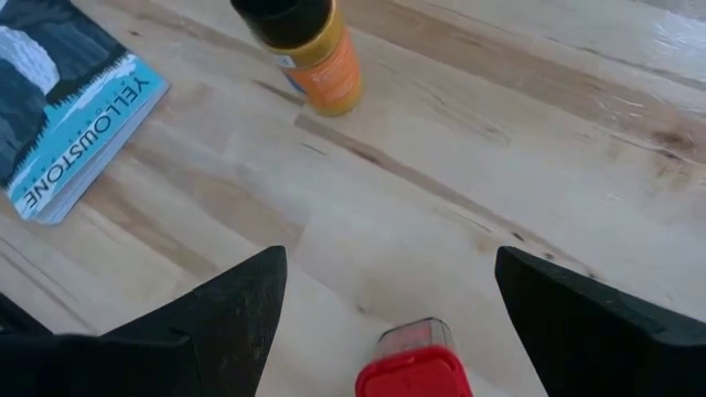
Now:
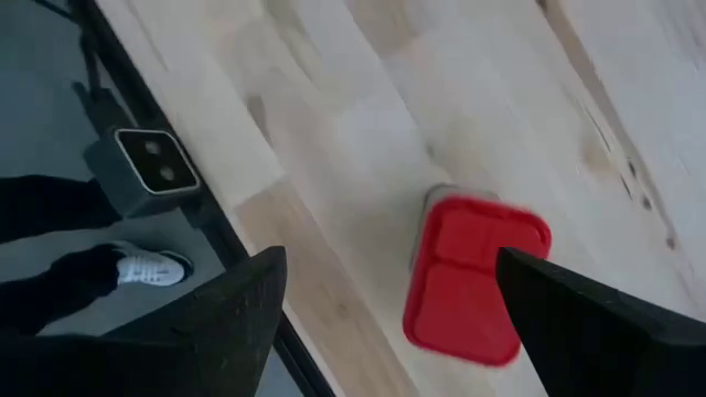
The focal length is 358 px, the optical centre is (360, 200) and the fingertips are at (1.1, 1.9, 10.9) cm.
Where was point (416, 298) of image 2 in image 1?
out of view
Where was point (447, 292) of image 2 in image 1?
out of view
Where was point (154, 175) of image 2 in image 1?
out of view
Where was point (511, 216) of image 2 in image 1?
[417, 360]
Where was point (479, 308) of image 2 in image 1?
out of view
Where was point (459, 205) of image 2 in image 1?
[373, 371]
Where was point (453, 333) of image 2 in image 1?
out of view
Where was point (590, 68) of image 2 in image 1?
[443, 187]
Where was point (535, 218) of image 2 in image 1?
[438, 350]
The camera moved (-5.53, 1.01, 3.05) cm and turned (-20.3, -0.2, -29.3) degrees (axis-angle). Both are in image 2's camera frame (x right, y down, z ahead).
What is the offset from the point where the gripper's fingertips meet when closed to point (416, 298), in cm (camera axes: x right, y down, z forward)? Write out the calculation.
In image 1: out of view, so can't triangulate
Depth ≈ 14.5 cm
Right of the camera = (x − centre x) × depth / focal length = (416 − 360) × 14.5 / 358 = 2.3 cm
Down from the camera = (y − centre y) × depth / focal length = (298 − 200) × 14.5 / 358 = 4.0 cm
From the fingertips = (right, down, depth) − fingertips = (2.3, 4.0, 14.5) − (1.1, 1.9, 10.9) = (1.2, 2.1, 3.6) cm
Is that point where the fingertips would close? no
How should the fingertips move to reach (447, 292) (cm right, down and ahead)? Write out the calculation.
In image 1: out of view, so can't triangulate
Depth ≈ 14.2 cm
Right of the camera = (x − centre x) × depth / focal length = (447 − 360) × 14.2 / 358 = 3.5 cm
Down from the camera = (y − centre y) × depth / focal length = (292 − 200) × 14.2 / 358 = 3.6 cm
From the fingertips = (right, down, depth) − fingertips = (3.5, 3.6, 14.2) − (1.1, 1.9, 10.9) = (2.4, 1.7, 3.3) cm
Is that point where the fingertips would close? no
